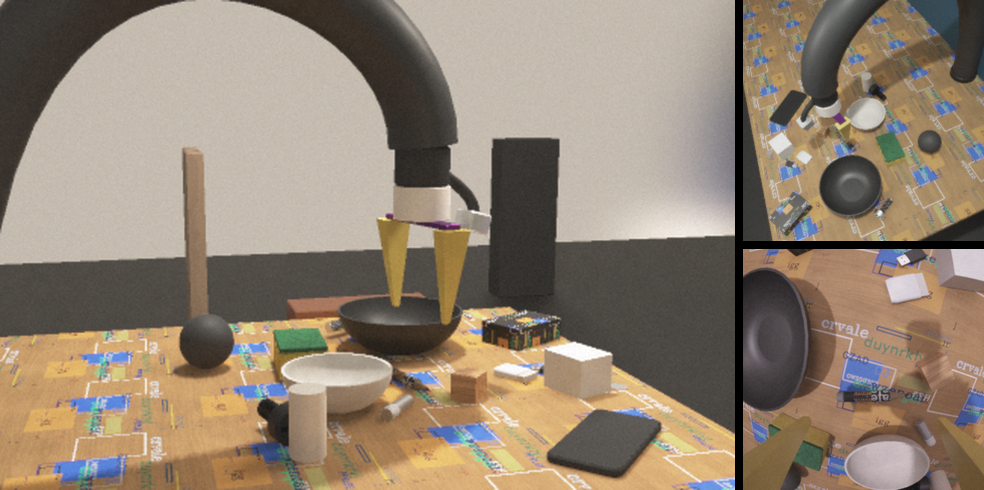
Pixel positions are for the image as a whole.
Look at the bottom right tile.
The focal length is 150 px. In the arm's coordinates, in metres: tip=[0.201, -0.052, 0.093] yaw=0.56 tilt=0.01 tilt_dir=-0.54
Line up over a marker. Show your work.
Marker: at (868, 396)
Where the gripper would land: (875, 383)
Error right in the image ≈ -0.008 m
Error up in the image ≈ -0.011 m
Image right, in the arm's axes = (cos(yaw), sin(yaw)) = (cos(0.56), sin(0.56)) = (0.847, 0.531)
Image up, in the arm's axes = (-sin(yaw), cos(yaw)) = (-0.531, 0.847)
Move = error right × image right + error up × image up = -0.008 × (0.847, 0.531) + (-0.011) × (-0.531, 0.847) = (-0.001, -0.014) m
New position = tip + move = (0.201, -0.052) + (-0.001, -0.014) = (0.200, -0.066) m
Distance to move = √((-0.001)² + (-0.014)²) = 0.014 m
Lined up already (within 0.02 m)? 0.014 < 0.02, so yes
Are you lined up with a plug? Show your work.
Plug: at (907, 287)
Where the gripper would land: (875, 383)
Error right in the image ≈ 0.035 m
Error up in the image ≈ 0.113 m
Image right, in the arm's axes = (cos(yaw), sin(yaw)) = (cos(0.56), sin(0.56)) = (0.847, 0.531)
Image up, in the arm's axes = (-sin(yaw), cos(yaw)) = (-0.531, 0.847)
Move = error right × image right + error up × image up = 0.035 × (0.847, 0.531) + 0.113 × (-0.531, 0.847) = (-0.030, 0.114) m
New position = tip + move = (0.201, -0.052) + (-0.030, 0.114) = (0.171, 0.062) m
Distance to move = √((-0.030)² + 0.114²) = 0.118 m
Lined up (within 0.02 m)? 0.118 ≥ 0.02, so no
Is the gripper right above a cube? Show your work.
Cube: at (935, 370)
Where the gripper would land: (875, 383)
Error right in the image ≈ 0.063 m
Error up in the image ≈ 0.025 m
Image right, in the arm's axes = (cos(yaw), sin(yaw)) = (cos(0.56), sin(0.56)) = (0.847, 0.531)
Image up, in the arm's axes = (-sin(yaw), cos(yaw)) = (-0.531, 0.847)
Move = error right × image right + error up × image up = 0.063 × (0.847, 0.531) + 0.025 × (-0.531, 0.847) = (0.040, 0.055) m
New position = tip + move = (0.201, -0.052) + (0.040, 0.055) = (0.241, 0.003) m
Distance to move = √(0.040² + 0.055²) = 0.068 m
Lined up (within 0.02 m)? 0.068 ≥ 0.02, so no
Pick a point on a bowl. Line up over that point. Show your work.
Bowl: at (886, 462)
Where the gripper would land: (875, 383)
Error right in the image ≈ 0.016 m
Error up in the image ≈ -0.141 m
Image right, in the arm's axes = (cos(yaw), sin(yaw)) = (cos(0.56), sin(0.56)) = (0.847, 0.531)
Image up, in the arm's axes = (-sin(yaw), cos(yaw)) = (-0.531, 0.847)
Move = error right × image right + error up × image up = 0.016 × (0.847, 0.531) + (-0.141) × (-0.531, 0.847) = (0.088, -0.111) m
New position = tip + move = (0.201, -0.052) + (0.088, -0.111) = (0.289, -0.163) m
Distance to move = √(0.088² + (-0.111)²) = 0.142 m
Lined up already (within 0.02 m)? 0.142 ≥ 0.02, so no
